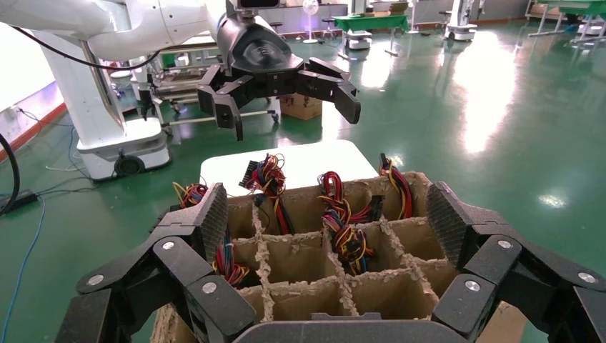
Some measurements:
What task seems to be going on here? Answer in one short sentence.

Robot arms seem to be handling bundles of coloured cables kept in a compartmented box.

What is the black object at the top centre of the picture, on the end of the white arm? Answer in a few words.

A robot gripper

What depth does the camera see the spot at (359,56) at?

5.31 meters

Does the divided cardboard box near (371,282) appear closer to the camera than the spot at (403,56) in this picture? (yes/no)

yes

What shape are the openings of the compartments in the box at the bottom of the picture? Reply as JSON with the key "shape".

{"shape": "rectangular"}

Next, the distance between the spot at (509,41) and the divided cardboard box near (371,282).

7.32 meters

